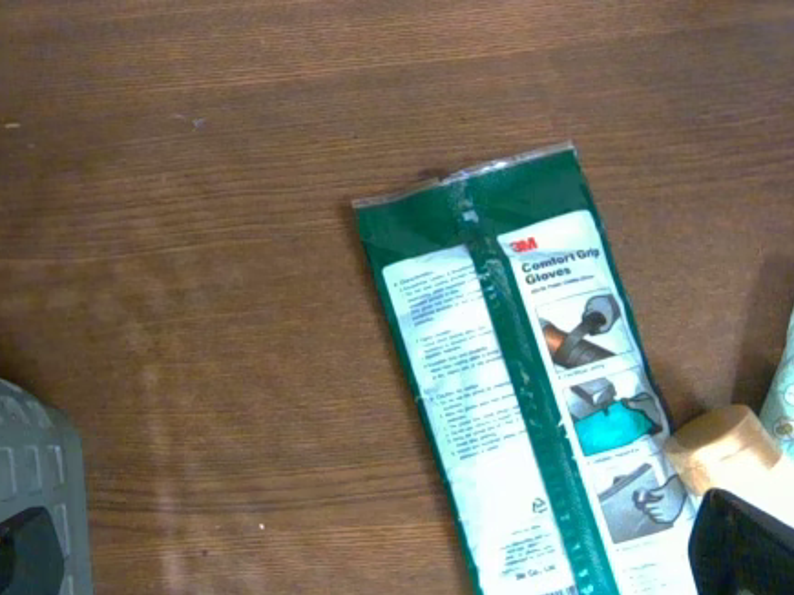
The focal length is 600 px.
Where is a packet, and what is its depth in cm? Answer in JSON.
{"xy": [508, 311], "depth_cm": 33.9}
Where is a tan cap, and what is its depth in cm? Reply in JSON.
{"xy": [721, 446], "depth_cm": 29.4}
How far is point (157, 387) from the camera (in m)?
0.363
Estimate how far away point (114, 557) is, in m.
0.350
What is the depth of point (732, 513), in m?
0.082
